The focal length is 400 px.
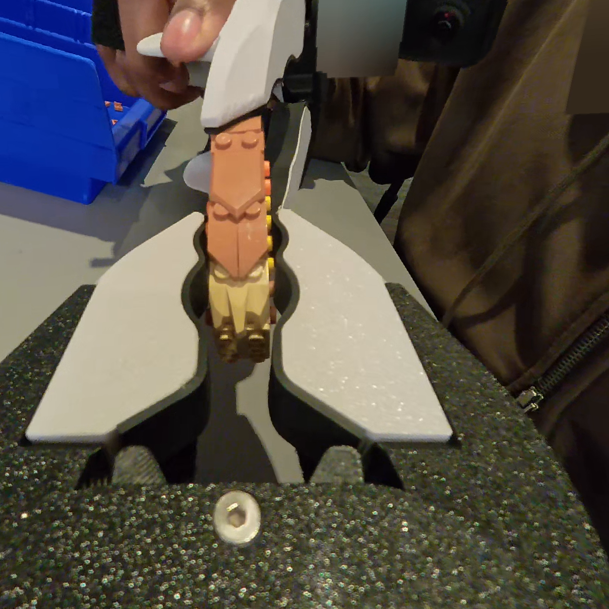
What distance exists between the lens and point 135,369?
7.2 centimetres

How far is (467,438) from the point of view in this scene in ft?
0.234

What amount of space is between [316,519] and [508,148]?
0.969 ft

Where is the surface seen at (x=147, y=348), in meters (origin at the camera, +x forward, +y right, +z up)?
(0.076, -0.031, -0.008)

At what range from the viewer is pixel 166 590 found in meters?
0.047

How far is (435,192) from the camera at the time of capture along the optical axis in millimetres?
342

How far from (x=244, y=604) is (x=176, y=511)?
0.041ft

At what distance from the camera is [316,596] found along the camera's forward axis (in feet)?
0.163

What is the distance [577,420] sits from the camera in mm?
247

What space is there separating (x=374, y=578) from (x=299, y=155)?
0.169 meters

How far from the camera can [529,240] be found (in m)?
0.269

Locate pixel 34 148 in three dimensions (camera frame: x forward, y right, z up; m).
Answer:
(0.214, -0.169, 0.098)

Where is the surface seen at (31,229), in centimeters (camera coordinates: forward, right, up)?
(21.8, -16.9, 4.6)

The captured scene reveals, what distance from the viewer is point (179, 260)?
0.321 ft

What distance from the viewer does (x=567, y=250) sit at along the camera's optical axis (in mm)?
250

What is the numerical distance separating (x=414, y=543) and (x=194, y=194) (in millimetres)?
299
